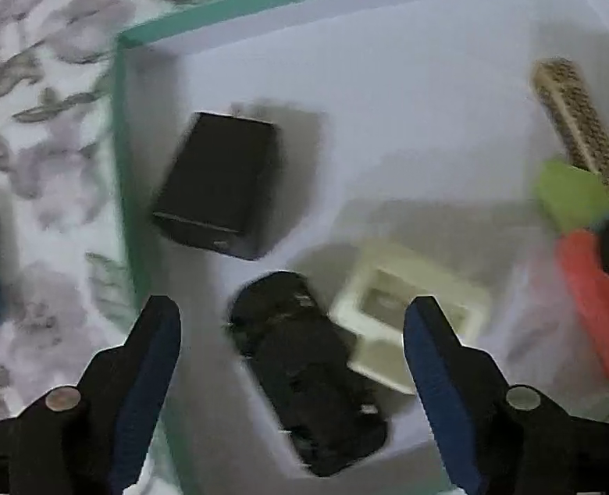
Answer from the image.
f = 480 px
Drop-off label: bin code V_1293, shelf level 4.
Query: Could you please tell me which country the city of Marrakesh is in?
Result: Marrakesh is in Morocco.
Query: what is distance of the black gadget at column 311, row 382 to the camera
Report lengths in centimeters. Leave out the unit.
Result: 16
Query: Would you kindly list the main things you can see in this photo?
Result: Toy car, black box-shaped object, cream plastic piece, green and red items, box with green rim, floral fabric, gripper fingers
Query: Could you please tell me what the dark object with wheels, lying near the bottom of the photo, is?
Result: A black toy car
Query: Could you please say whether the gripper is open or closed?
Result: The gripper is open.
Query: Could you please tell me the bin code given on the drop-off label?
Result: The bin code is V_1293.
